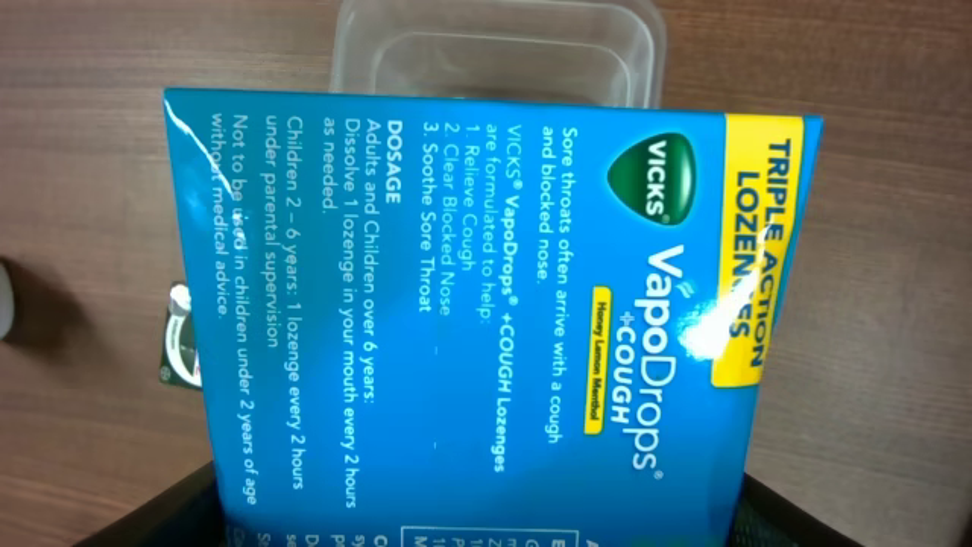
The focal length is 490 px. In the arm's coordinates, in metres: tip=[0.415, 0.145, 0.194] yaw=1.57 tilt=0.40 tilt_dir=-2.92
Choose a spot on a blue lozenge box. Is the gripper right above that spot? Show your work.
Blue lozenge box: at (488, 271)
Where the gripper would land: (480, 452)
Offset right in the picture ≈ 0.004 m
Offset up in the picture ≈ 0.036 m
Picture right, in the arm's axes = (cos(yaw), sin(yaw)) = (cos(1.57), sin(1.57)) = (0.001, 1.000)
Picture up, in the arm's axes = (-sin(yaw), cos(yaw)) = (-1.000, 0.001)
Move = offset right · picture right + offset up · picture up = 0.004 · (0.001, 1.000) + 0.036 · (-1.000, 0.001) = (-0.036, 0.004) m
Goal = tip + move = (0.415, 0.145) + (-0.036, 0.004) = (0.379, 0.149) m
Length of the move = √((-0.036)² + 0.004²) = 0.036 m
Lined up (within 0.02 m)? 0.036 ≥ 0.02, so no
